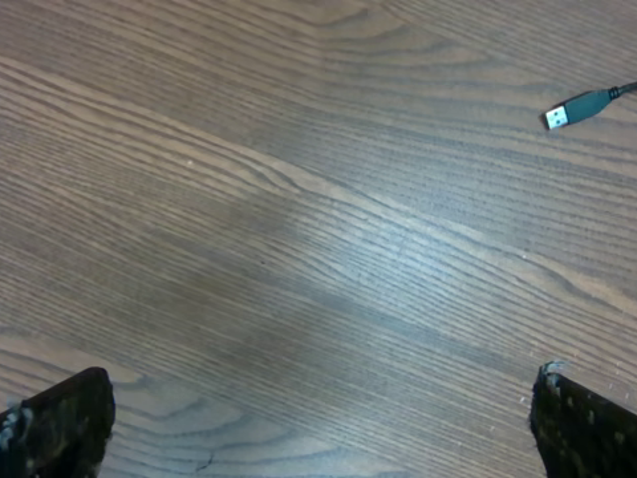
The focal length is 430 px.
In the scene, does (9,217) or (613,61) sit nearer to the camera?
(9,217)

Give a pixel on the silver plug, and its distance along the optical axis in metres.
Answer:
(576,109), 0.291 metres

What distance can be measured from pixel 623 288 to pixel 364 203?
0.188m

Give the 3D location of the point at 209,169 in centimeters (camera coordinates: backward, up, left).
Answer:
(-28.5, 4.6, 7.2)

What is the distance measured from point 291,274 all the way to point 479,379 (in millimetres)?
143

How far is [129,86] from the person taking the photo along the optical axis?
287mm

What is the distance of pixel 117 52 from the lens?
28.8 cm

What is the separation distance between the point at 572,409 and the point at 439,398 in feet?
0.711

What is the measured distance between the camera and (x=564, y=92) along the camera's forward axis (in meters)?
0.297

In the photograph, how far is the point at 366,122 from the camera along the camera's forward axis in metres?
0.291

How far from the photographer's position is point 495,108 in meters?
0.295

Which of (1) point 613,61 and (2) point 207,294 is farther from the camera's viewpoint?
(1) point 613,61

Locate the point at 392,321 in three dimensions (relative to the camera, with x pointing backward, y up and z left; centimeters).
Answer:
(-28.2, -5.4, -4.8)

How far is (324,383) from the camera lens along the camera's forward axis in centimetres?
27.9

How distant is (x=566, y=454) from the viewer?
0.081 m

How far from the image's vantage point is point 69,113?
284 mm

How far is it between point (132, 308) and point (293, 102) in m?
0.171
